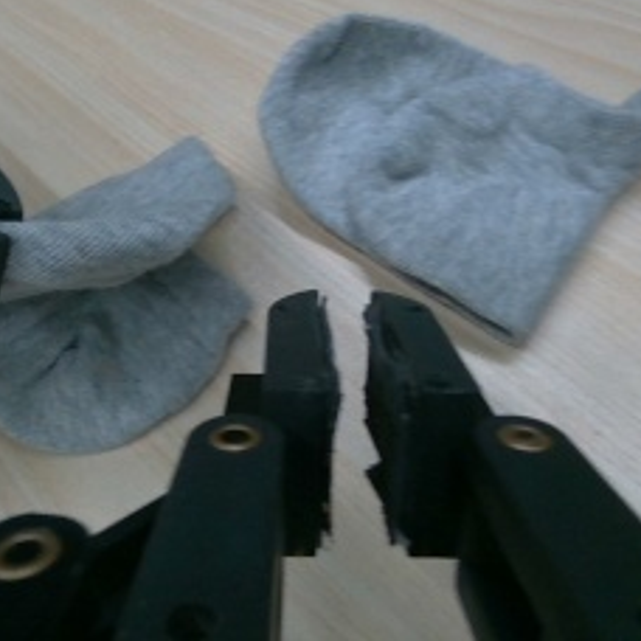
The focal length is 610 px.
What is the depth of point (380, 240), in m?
0.152
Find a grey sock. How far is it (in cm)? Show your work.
Position in the image: (448, 156)
Endpoints: (306, 37), (597, 218)
Size in the image = √((597 - 306)² + (218 - 37)²) = 343 px
Real size ≈ 9.2 cm
Distance = focal length × real size / size in the image = 610 × 9.2 / 343 = 16.4 cm
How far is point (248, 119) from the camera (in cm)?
19.8
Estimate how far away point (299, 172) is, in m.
0.169
